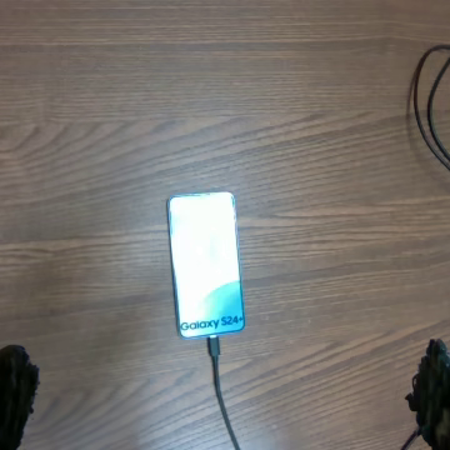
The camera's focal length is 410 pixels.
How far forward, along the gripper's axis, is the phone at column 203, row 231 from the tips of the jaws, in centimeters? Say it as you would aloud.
Thirty-three centimetres.
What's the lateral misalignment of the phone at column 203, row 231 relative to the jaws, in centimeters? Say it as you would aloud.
Left by three centimetres.
